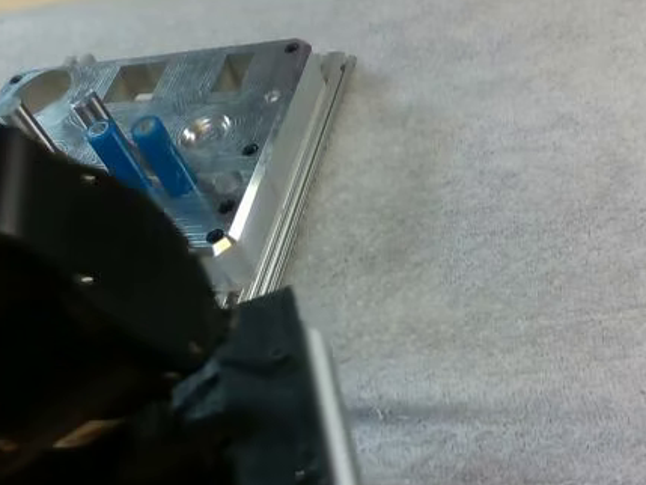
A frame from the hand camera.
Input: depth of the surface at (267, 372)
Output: 252 millimetres
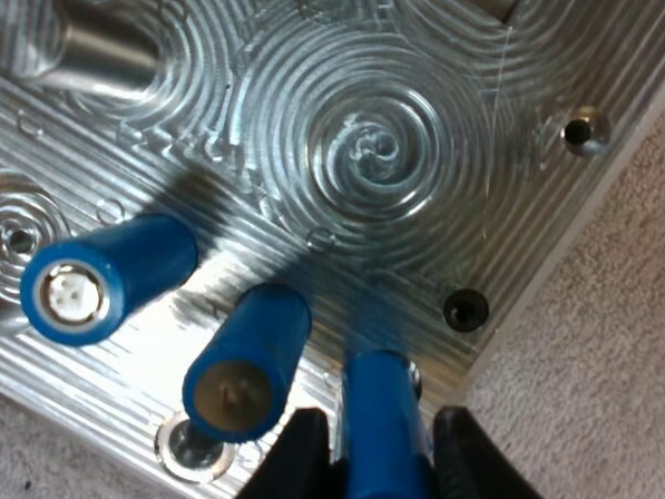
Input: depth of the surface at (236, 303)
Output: 159 millimetres
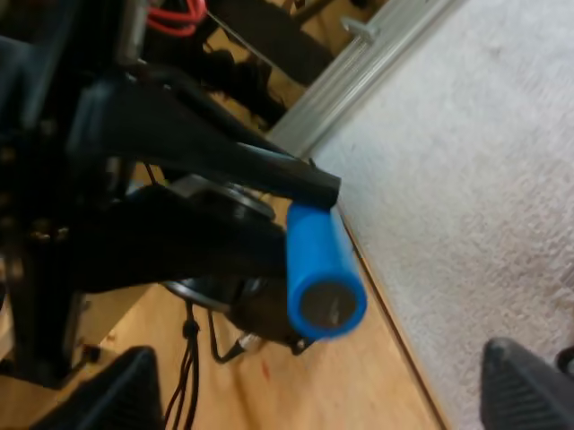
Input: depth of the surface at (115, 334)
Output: 798 millimetres
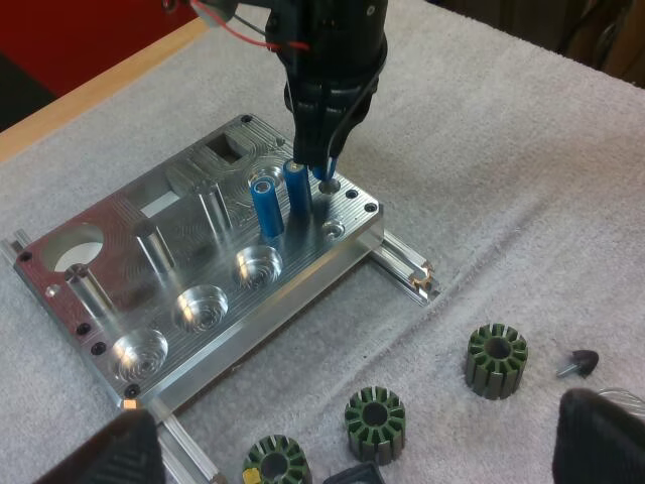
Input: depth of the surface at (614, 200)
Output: 537 millimetres
